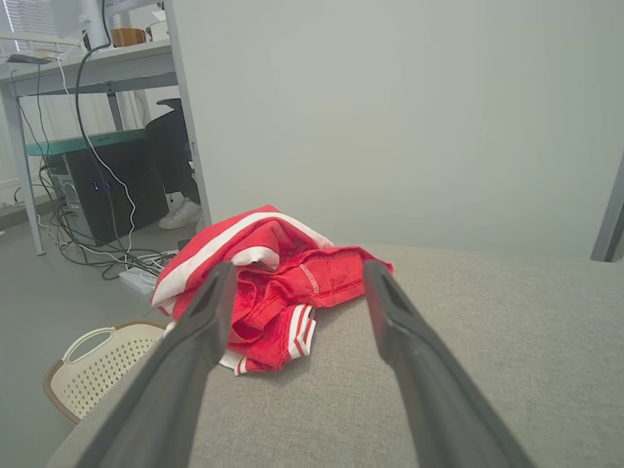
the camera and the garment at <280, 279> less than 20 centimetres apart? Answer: no
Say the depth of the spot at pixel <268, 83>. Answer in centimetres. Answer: 74.4 centimetres
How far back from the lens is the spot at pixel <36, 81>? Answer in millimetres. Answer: 1012 millimetres
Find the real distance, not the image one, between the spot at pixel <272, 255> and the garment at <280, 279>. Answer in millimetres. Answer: 26 millimetres
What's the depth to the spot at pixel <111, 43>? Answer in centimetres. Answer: 89.3 centimetres
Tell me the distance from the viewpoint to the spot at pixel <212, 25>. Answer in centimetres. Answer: 72.1 centimetres
